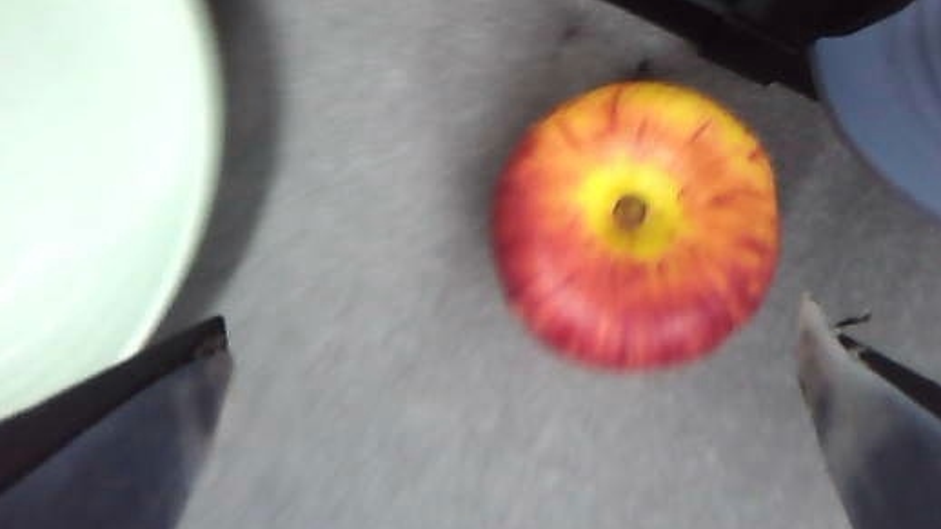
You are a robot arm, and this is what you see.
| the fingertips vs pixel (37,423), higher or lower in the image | Higher |
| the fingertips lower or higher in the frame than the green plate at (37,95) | Lower |
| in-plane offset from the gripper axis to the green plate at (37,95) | Left 14.0 cm, up 1.0 cm |
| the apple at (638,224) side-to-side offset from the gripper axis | Right 2.6 cm |
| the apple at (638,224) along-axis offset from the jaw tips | 5.4 cm |
